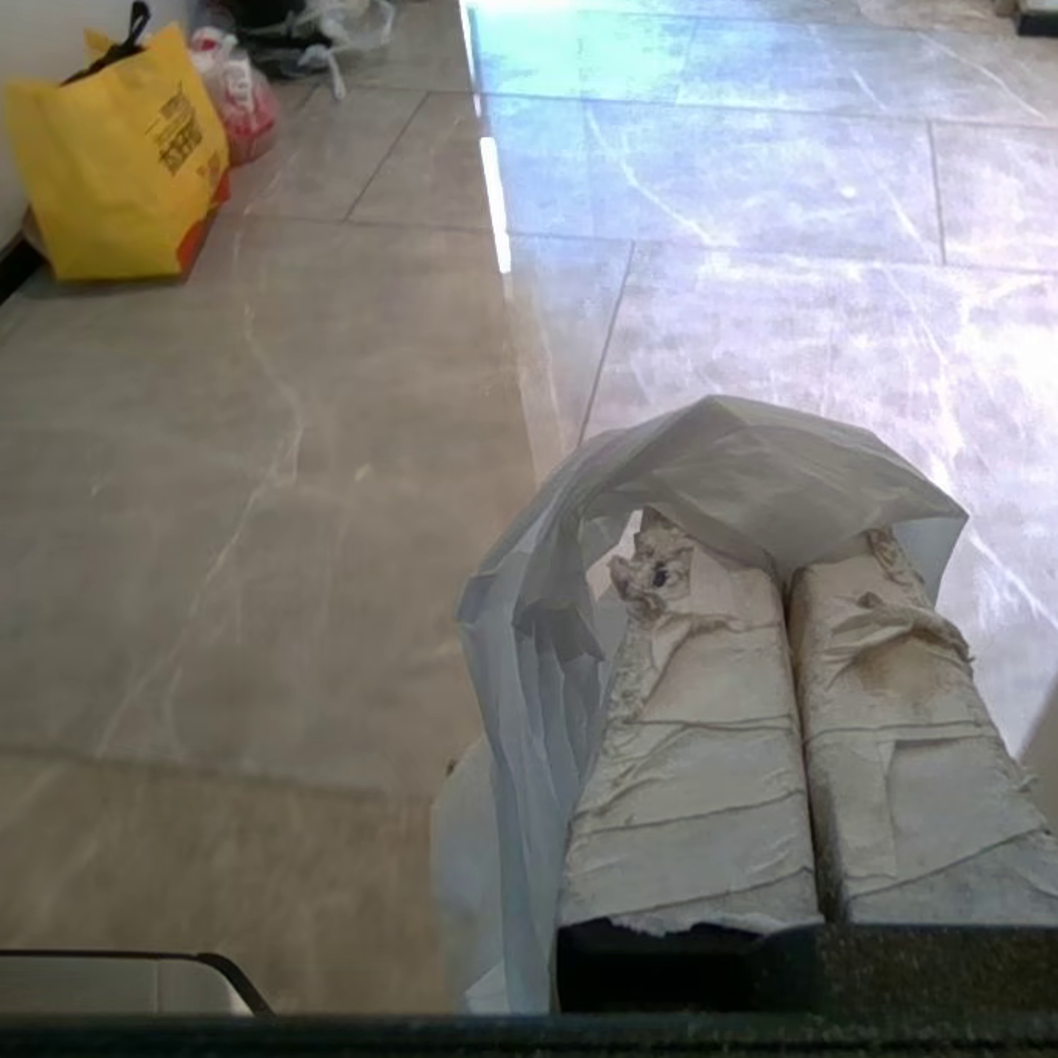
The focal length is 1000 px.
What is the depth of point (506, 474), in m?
1.05
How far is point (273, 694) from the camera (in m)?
0.87
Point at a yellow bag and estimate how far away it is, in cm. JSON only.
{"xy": [116, 131], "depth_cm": 116.0}
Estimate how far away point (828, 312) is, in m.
1.25
